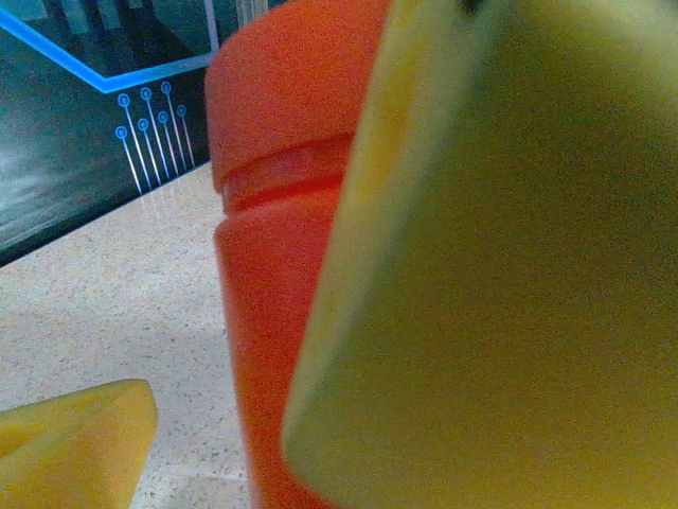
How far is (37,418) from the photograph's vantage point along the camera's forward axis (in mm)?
71

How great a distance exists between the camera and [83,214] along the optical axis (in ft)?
1.82

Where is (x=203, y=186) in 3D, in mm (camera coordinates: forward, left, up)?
(627, 206, 103)

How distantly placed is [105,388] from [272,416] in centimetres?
4.6

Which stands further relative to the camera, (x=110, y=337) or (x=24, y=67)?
(x=24, y=67)

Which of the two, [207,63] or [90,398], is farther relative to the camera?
[207,63]

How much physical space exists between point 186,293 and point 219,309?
1.84 inches

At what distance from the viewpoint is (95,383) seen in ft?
1.12

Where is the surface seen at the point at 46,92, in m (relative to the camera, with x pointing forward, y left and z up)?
(0.476, 0.342, 0.188)

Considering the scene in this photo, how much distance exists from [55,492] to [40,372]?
1.186 feet

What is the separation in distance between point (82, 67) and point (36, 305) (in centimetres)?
29.6

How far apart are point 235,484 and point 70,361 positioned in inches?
7.68

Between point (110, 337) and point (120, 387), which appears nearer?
point (120, 387)

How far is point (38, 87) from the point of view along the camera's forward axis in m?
0.47

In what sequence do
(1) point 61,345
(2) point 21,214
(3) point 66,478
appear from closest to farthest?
(3) point 66,478 < (1) point 61,345 < (2) point 21,214

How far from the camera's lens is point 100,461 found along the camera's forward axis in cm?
7.3

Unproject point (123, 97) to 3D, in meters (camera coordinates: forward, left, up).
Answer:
(0.560, 0.295, 0.215)

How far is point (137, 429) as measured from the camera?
0.282 ft

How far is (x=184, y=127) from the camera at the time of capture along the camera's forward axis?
665mm

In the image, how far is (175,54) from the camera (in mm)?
612

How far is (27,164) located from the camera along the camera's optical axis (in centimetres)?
47.8

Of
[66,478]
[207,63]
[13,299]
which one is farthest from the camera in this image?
[207,63]

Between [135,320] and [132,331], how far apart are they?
0.01 m
